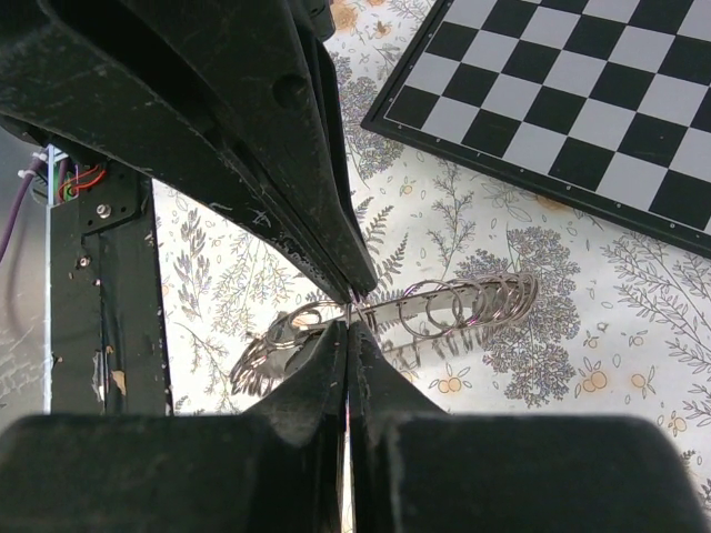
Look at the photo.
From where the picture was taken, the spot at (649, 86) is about 35.7 centimetres away.
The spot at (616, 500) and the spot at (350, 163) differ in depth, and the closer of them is the spot at (616, 500).
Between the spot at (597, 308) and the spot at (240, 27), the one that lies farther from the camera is the spot at (597, 308).
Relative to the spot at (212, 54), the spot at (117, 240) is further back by 38.6 centimetres.
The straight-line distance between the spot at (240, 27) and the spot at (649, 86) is 37.4 centimetres.
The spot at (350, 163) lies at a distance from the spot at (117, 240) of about 24.4 centimetres.
